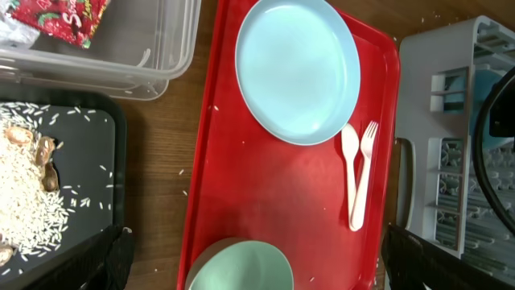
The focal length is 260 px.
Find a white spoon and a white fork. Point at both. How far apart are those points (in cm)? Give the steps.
White spoon: pixel (349, 135), depth ≈ 36.9 cm
White fork: pixel (368, 136), depth ≈ 38.8 cm
Offset across the image ≈ 3.6 cm
Depth offset = 38.8 − 36.9 = 1.9 cm
Total distance = √(offset across the image² + depth offset²) = √(3.6² + 1.9²) = 4.1 cm
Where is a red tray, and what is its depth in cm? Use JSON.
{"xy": [269, 196], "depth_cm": 32.1}
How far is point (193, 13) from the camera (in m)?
0.174
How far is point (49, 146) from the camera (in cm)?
21.9
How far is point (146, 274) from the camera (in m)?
0.261
